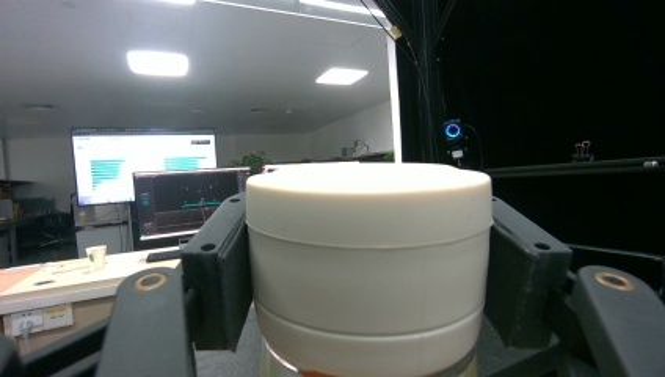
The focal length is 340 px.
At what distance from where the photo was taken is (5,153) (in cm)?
476.0

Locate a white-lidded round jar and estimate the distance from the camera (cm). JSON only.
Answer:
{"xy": [369, 259], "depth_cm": 6.0}

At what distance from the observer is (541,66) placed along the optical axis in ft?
3.273

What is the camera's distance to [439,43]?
1.242m

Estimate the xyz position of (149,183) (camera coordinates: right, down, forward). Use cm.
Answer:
(-81.8, -2.8, 151.8)

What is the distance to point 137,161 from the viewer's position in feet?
11.372

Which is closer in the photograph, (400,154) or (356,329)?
(356,329)

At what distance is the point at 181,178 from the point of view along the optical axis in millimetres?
1562

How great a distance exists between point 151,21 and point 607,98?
3.026 m

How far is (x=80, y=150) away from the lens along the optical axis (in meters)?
3.385

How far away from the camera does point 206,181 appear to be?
1602mm

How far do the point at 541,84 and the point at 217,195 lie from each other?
1364 mm

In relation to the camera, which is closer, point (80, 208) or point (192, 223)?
point (192, 223)

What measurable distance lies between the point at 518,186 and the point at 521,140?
15.2 centimetres

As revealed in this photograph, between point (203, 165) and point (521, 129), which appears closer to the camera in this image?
point (521, 129)

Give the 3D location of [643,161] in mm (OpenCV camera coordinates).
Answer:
(733, -66, 796)

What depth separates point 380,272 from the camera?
6.1 cm

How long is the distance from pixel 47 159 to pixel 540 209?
6.115m
